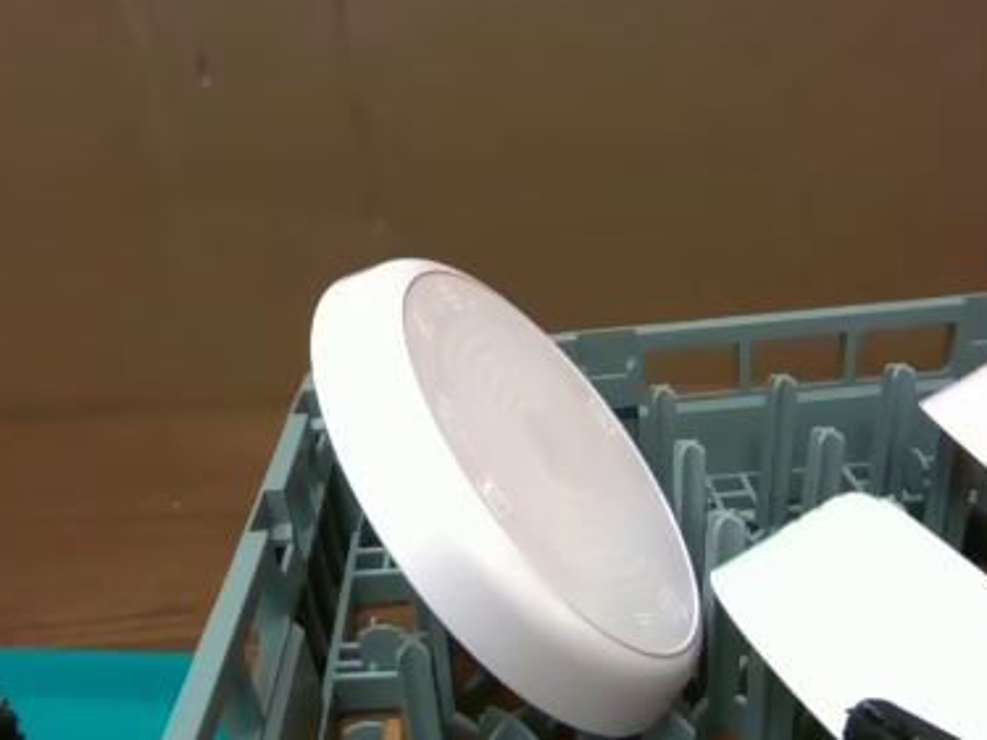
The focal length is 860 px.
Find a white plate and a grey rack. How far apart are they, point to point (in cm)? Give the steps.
White plate: at (496, 470), depth ≈ 24.2 cm
Grey rack: at (759, 449), depth ≈ 43.9 cm
Gap in the image plane ≈ 15.2 cm
Depth gap = 43.9 − 24.2 = 19.7 cm
Straight-line distance = √(gap in the image plane² + depth gap²) = √(15.2² + 19.7²) = 24.9 cm
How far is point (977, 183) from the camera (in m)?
0.536
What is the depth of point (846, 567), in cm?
21.0
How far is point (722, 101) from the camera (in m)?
0.535
